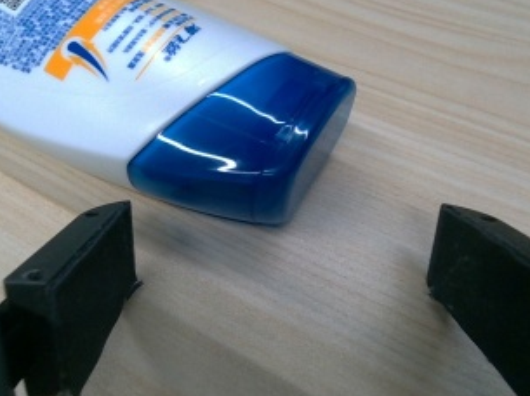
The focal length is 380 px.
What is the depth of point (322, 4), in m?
0.16
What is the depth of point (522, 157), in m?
0.12
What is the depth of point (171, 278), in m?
0.10
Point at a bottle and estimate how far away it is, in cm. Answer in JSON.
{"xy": [148, 92], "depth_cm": 9.4}
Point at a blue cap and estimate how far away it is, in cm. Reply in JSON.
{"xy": [230, 164], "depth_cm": 8.9}
